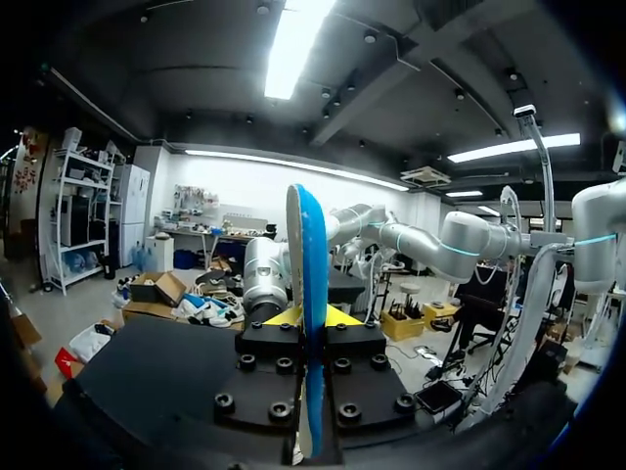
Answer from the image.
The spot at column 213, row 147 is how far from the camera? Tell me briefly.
Close to 3.98 m.
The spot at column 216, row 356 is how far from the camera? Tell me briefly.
Close to 0.48 m.
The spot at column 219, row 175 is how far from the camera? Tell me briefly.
Close to 4.46 m.
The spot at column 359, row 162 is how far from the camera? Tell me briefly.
Close to 4.92 m.
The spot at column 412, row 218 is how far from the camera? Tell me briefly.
Close to 5.91 m.
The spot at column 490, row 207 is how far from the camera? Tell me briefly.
Close to 4.96 m.
